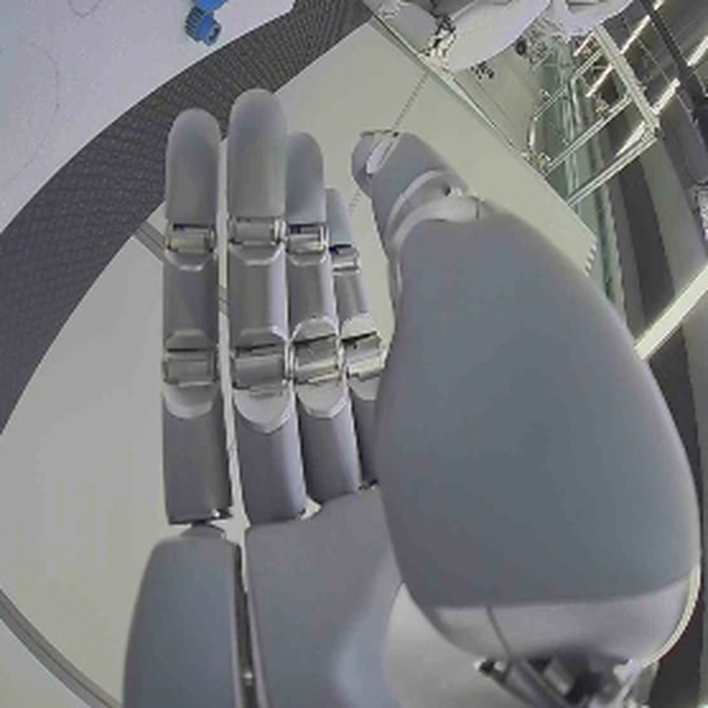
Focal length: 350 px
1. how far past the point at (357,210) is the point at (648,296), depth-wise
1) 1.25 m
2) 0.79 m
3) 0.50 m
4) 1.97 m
2
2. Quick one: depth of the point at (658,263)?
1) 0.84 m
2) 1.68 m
2
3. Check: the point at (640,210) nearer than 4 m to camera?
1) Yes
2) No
1
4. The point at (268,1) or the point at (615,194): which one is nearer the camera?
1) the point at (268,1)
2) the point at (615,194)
1
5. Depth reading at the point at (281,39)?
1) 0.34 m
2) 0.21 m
1
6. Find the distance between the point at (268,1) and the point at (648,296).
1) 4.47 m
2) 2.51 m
2
